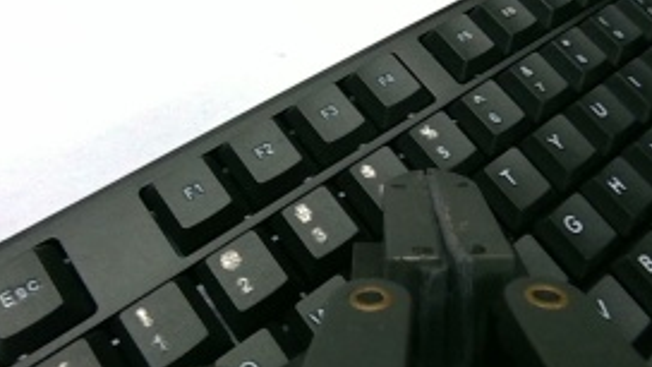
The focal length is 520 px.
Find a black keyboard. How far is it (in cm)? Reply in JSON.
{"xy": [650, 87], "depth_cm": 15.3}
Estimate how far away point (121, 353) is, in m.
0.104
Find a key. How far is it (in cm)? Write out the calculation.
Location: (29, 303)
Endpoints: (5, 264), (48, 339)
Span in pixels = √((48 - 5)² + (339 - 264)²) = 86 px
Real span ≈ 1.7 cm
Distance = focal length · real span / span in pixels = 520 · 1.7 / 86 = 10.3 cm
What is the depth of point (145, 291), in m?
0.108
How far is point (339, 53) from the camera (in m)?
0.169
